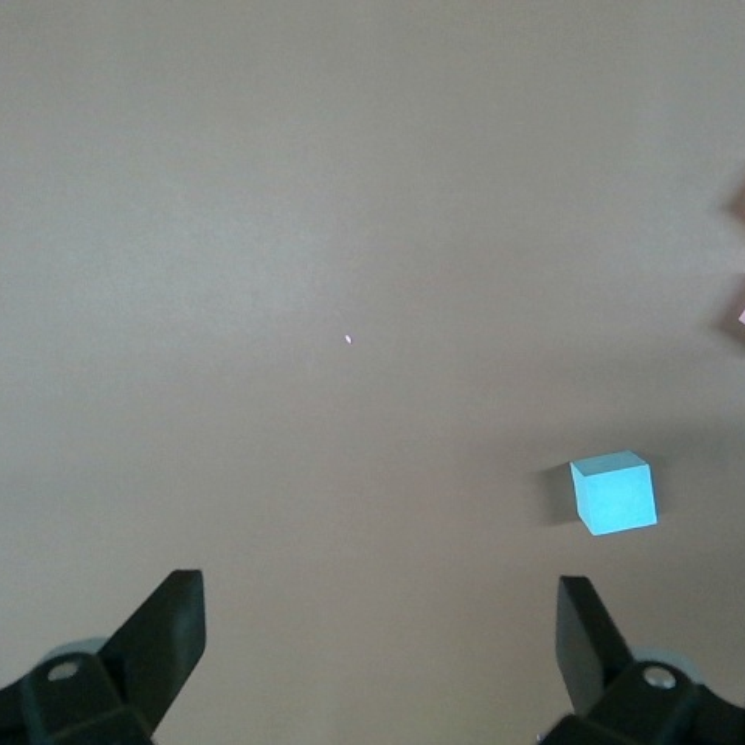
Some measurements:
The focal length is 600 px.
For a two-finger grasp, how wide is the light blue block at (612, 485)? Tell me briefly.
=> 6.8 cm or so.
